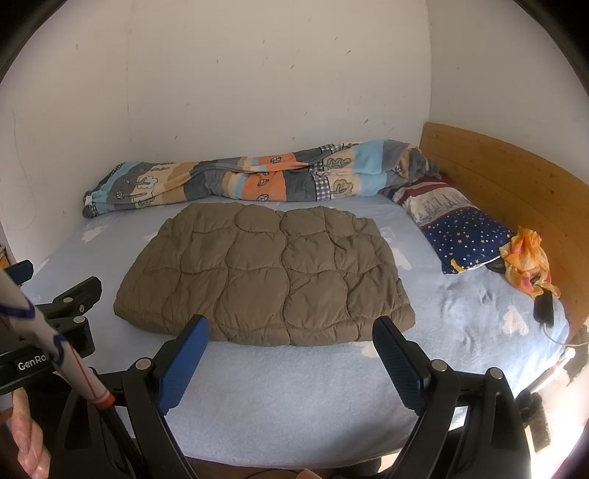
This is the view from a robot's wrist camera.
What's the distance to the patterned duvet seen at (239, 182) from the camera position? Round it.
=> It's roughly 86cm from the lens.
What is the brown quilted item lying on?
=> It is lying on the light blue sheet covering the bed.
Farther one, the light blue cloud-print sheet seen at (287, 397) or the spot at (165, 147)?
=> the spot at (165, 147)
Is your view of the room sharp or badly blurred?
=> Mostly sharp
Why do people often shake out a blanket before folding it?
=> Shaking it gets rid of dust and crumbs and helps smooth out creases.
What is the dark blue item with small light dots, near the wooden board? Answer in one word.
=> Pillow
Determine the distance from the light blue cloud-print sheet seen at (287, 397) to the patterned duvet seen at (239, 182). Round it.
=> It comes to 79cm.
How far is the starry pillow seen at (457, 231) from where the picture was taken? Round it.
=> I'd estimate 58cm.
